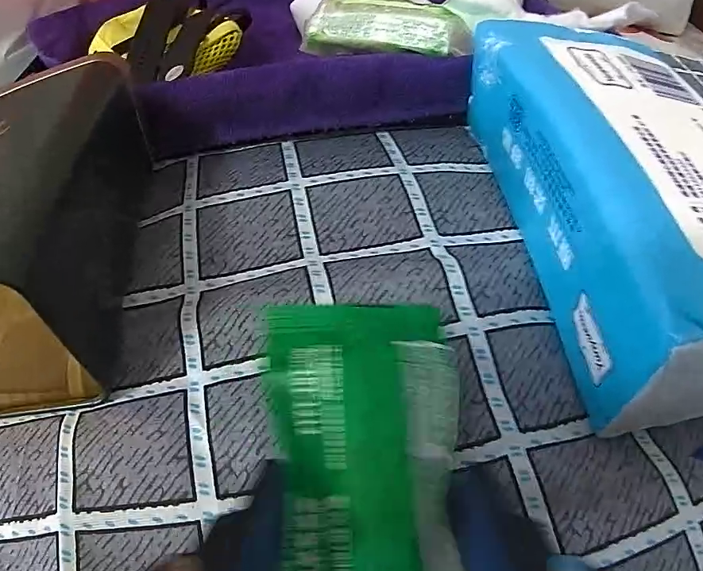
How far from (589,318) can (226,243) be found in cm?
12.2

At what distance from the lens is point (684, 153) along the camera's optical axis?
0.12m

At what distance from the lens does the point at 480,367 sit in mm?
139

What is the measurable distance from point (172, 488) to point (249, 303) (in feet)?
0.20

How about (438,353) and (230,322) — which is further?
(230,322)

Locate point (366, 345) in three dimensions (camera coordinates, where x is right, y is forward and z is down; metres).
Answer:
(0.004, 0.119, 0.015)

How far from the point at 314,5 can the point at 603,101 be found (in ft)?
0.63

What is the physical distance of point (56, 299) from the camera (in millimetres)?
108

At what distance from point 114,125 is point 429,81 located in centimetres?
12.8

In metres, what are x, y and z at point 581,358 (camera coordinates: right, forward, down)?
(0.065, 0.127, 0.020)

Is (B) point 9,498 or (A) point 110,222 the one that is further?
(A) point 110,222

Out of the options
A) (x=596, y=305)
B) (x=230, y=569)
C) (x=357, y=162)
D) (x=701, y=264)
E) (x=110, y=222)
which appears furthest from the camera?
(x=357, y=162)

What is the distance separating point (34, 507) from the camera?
110 millimetres

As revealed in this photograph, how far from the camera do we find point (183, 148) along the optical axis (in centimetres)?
20.2

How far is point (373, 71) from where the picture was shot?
19.1 cm

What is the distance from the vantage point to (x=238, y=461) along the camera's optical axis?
0.398ft

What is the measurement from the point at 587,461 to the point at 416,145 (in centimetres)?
14.7

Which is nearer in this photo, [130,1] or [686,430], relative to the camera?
[686,430]

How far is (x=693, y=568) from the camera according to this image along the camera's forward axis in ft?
0.30

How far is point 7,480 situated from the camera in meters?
0.12

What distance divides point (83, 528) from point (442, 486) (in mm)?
98

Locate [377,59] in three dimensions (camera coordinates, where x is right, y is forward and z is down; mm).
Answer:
(10, 190, -96)

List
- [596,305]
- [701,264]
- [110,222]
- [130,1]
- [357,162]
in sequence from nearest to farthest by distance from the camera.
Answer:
[701,264]
[596,305]
[110,222]
[357,162]
[130,1]
